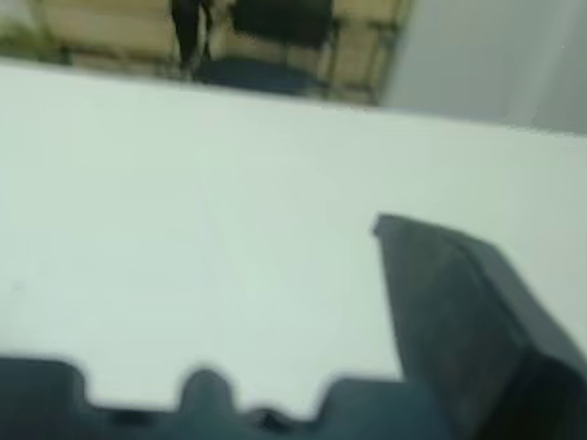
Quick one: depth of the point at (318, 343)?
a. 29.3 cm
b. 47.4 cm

a

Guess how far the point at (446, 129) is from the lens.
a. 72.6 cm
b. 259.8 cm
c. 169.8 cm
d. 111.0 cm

a

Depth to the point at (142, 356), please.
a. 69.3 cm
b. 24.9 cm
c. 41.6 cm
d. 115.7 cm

b

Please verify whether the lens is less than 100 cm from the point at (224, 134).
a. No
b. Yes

b

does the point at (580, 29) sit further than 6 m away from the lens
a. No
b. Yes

a

